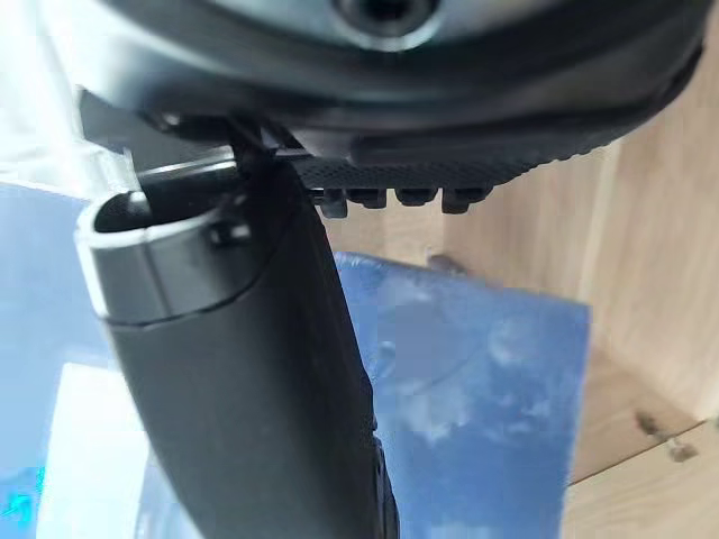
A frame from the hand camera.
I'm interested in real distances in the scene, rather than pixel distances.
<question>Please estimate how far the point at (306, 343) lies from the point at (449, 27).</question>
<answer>4.5 cm</answer>
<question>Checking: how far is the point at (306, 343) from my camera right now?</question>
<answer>5.1 cm</answer>
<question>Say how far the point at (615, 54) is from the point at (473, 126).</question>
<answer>1.8 cm</answer>
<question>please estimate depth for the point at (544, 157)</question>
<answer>6.4 cm</answer>
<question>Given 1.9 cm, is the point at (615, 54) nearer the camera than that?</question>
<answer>No</answer>
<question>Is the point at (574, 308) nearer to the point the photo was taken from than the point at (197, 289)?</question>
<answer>No</answer>
